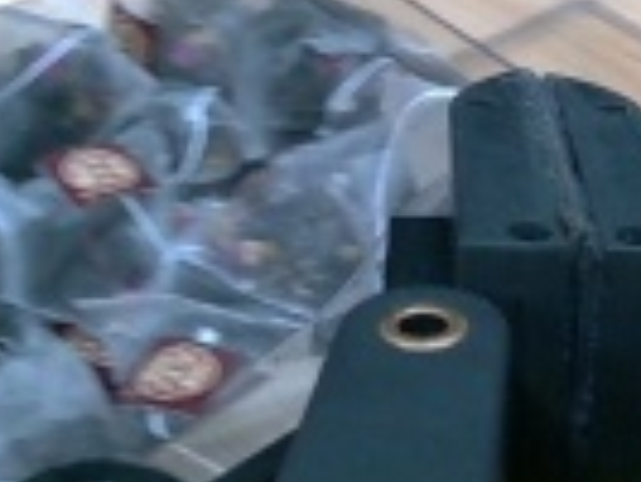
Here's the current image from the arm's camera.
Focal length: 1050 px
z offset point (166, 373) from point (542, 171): 0.120 m
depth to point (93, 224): 0.233 m
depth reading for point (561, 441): 0.086 m
